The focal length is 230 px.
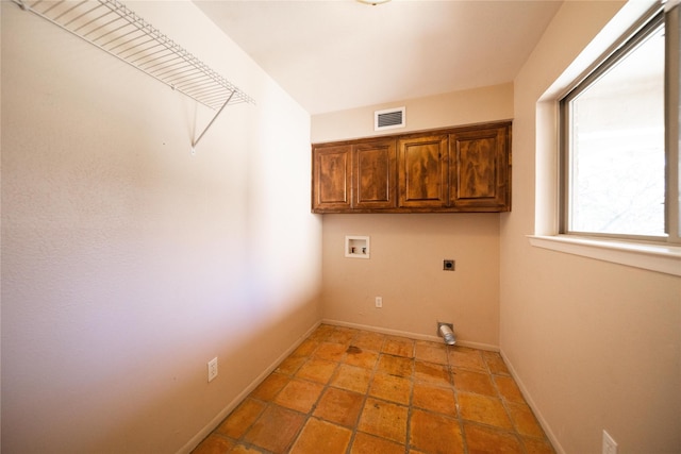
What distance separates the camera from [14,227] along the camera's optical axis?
0.73 m

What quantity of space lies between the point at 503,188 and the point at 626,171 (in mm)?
935

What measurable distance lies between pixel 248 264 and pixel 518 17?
93.3 inches

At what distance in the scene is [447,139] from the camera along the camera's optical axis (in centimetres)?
217

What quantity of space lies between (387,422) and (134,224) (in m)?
1.82

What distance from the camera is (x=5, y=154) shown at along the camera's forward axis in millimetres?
711

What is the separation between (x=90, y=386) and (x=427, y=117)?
112 inches

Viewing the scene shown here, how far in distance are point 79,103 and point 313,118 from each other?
2.06 meters

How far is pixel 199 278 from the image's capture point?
4.39ft

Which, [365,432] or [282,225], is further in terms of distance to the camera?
[282,225]

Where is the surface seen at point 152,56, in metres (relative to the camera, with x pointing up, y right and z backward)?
(0.82, -0.90, -1.09)

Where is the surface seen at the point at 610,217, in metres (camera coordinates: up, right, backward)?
(0.05, 1.38, -1.16)

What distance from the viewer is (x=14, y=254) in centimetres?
73

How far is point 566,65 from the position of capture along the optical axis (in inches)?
49.0

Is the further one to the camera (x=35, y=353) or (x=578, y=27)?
(x=578, y=27)

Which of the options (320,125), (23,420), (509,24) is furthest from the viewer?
(320,125)

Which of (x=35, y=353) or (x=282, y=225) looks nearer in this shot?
(x=35, y=353)

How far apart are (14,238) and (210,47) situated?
1333mm

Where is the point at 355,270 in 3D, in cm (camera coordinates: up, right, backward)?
(-53, 19, -274)

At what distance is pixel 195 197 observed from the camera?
1307 millimetres

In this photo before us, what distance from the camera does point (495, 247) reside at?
2.27 metres

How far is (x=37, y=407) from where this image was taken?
30.7 inches

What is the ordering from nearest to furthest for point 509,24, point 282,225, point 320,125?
point 509,24, point 282,225, point 320,125
